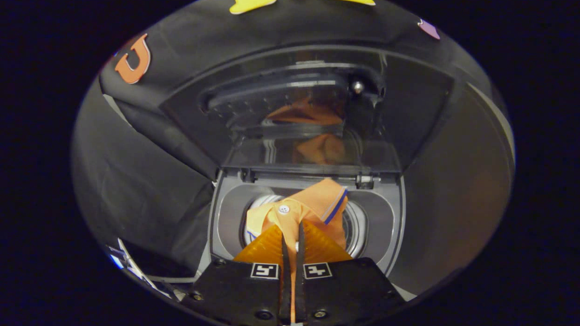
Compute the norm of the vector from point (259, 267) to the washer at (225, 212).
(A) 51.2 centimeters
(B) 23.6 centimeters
B
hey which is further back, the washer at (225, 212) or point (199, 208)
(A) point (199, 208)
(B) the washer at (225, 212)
A
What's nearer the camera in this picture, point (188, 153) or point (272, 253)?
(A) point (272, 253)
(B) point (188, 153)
A
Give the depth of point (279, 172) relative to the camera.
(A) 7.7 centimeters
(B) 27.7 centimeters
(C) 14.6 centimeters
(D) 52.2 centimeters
B
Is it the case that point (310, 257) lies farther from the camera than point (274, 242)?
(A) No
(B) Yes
A
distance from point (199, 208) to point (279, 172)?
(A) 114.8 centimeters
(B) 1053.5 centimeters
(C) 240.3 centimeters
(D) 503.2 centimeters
A
